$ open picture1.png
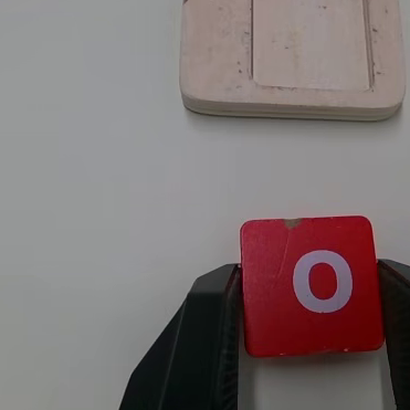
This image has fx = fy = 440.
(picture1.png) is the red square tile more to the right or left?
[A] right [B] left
A
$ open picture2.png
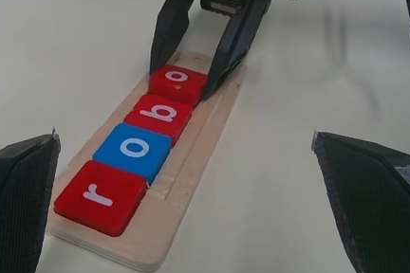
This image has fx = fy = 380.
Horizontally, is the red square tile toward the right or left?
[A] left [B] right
A
